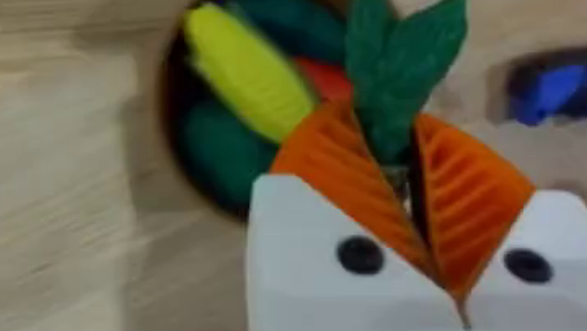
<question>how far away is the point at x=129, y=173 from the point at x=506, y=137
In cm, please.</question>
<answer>26.6 cm</answer>
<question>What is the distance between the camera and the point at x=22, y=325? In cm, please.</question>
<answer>34.7 cm</answer>
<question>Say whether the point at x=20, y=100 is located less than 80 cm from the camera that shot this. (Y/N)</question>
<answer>Y</answer>
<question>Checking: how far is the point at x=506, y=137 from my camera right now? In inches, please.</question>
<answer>17.4 in</answer>
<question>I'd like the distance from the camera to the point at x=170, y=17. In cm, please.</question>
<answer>36.1 cm</answer>
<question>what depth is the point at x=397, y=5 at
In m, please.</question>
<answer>0.408 m</answer>
